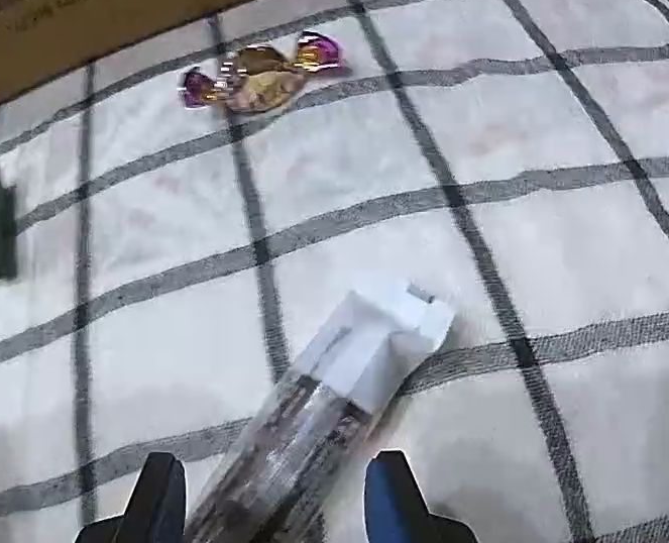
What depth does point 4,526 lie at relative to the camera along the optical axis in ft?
0.505

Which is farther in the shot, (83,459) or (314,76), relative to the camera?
(314,76)

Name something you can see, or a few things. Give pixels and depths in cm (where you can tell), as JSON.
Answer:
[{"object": "clear-and-white snack stick", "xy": [297, 455]}, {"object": "purple-gold wrapped candy", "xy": [260, 76], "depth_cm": 20.9}]

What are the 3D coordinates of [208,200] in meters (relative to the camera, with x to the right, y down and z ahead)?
(-0.041, -0.024, 0.202)

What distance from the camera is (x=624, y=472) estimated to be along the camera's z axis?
0.133m

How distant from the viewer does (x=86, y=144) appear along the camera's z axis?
0.233m

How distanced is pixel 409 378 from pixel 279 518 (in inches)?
1.92

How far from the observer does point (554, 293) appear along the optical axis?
161 mm

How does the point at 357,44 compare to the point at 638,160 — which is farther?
the point at 357,44

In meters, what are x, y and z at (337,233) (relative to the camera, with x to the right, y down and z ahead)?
(0.001, -0.011, 0.185)

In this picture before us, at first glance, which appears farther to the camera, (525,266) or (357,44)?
(357,44)

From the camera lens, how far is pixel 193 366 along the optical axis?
0.171 meters

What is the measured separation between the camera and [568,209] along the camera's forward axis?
0.174m

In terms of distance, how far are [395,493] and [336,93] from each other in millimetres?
153

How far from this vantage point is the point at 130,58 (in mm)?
259

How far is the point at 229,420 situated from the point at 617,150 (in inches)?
5.63

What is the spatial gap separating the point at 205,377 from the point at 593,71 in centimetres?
16.7

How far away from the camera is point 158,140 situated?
22.4 cm
